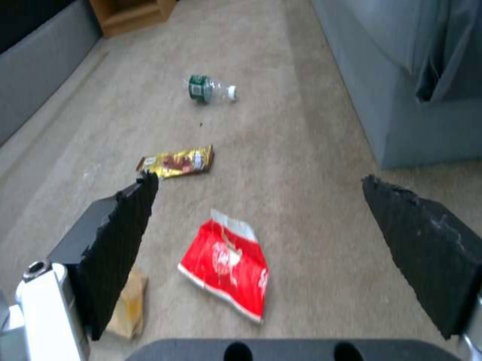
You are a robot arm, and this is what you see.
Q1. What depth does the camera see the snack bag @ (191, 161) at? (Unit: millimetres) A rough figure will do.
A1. In camera coordinates, the snack bag @ (191, 161) has a depth of 620mm.

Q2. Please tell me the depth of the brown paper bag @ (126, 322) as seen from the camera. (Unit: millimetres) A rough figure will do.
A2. Judging by eye, the brown paper bag @ (126, 322) is 388mm from the camera.

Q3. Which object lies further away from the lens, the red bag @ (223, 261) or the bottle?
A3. Between the red bag @ (223, 261) and the bottle, the one lying at greater depth is the bottle.

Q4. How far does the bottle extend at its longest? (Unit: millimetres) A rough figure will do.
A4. From one end to the other, the bottle is roughly 152mm.

